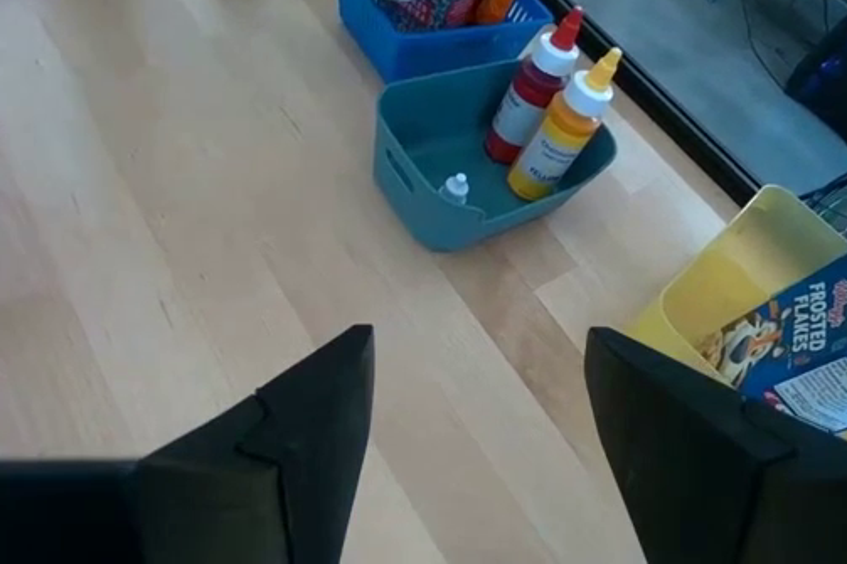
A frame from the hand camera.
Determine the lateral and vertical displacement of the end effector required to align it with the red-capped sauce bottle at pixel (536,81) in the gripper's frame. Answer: right by 54 mm, up by 38 mm
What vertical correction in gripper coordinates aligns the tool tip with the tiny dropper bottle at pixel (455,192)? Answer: down by 23 mm
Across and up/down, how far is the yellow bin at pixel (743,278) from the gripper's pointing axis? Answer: right by 220 mm, down by 103 mm
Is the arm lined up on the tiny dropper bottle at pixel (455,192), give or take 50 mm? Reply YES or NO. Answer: YES
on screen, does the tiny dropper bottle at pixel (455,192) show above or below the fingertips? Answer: above
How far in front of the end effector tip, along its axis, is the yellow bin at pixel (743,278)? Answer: 284 mm
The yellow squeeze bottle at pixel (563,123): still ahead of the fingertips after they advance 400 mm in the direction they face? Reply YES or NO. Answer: NO
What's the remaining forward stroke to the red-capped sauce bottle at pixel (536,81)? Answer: 278 mm
